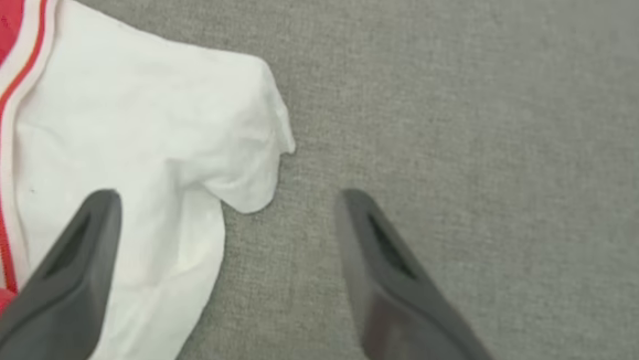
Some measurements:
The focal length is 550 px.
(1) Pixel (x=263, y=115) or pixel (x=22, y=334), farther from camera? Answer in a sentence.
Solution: Pixel (x=263, y=115) sits farther back.
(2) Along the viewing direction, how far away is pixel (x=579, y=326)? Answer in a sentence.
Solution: That's 0.215 meters.
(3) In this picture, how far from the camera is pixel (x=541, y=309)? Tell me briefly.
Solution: Approximately 0.214 meters.
